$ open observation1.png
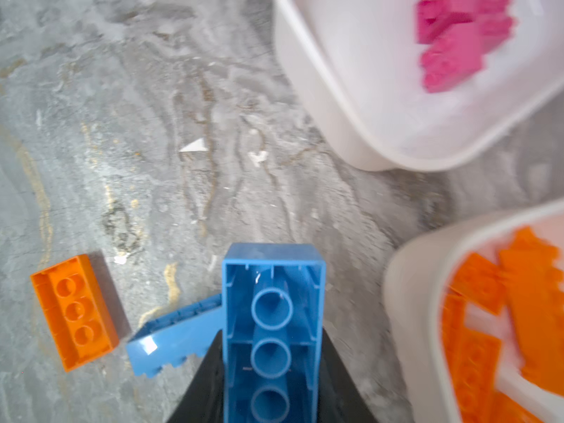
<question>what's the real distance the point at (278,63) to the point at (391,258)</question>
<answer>About 6.8 inches</answer>
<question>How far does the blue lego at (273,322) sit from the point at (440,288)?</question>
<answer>About 3.9 inches</answer>
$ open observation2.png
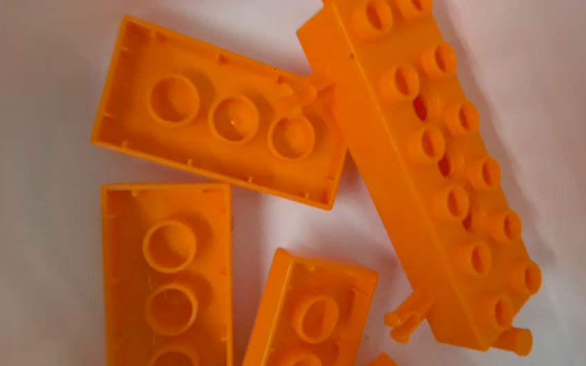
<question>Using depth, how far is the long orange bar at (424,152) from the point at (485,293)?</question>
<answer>About 1.7 inches</answer>
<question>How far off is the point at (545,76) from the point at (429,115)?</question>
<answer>About 1.3 inches</answer>
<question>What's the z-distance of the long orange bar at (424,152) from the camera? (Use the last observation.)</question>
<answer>About 4.7 inches</answer>
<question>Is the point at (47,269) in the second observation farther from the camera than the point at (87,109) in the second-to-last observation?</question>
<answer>Nope</answer>
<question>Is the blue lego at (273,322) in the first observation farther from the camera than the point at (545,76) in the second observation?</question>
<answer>Nope</answer>
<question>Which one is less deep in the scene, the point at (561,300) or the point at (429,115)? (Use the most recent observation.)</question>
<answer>The point at (429,115)</answer>
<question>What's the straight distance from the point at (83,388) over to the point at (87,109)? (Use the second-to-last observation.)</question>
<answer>About 7.4 inches</answer>
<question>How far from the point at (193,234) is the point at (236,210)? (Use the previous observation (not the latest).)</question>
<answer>About 1.4 inches</answer>
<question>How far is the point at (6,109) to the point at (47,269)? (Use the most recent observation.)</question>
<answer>About 1.5 inches</answer>
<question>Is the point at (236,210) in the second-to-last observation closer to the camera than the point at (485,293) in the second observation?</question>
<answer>Nope</answer>
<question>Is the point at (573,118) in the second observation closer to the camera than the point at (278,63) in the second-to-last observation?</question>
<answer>Yep</answer>
